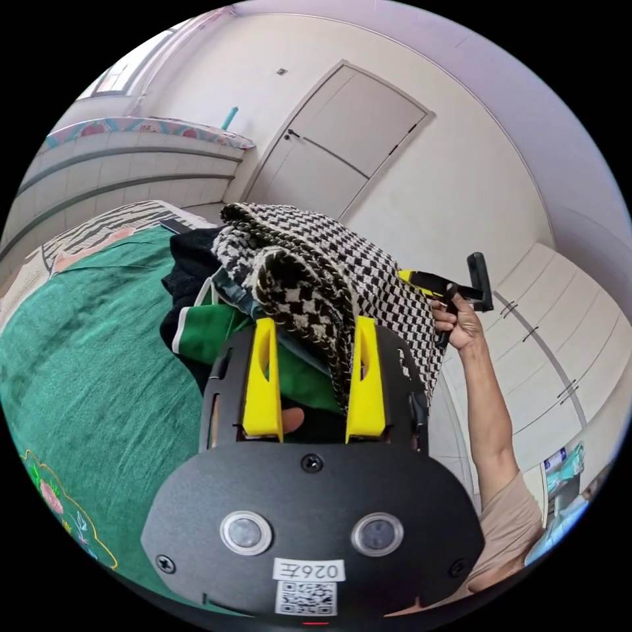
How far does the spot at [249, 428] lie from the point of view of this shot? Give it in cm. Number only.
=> 6.2
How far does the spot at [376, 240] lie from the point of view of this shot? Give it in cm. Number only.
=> 185.0
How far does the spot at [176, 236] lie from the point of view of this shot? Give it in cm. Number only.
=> 25.3
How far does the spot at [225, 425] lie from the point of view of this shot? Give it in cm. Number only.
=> 6.2
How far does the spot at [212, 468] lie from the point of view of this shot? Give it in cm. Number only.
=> 4.2
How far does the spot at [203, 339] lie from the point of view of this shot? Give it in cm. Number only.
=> 21.2
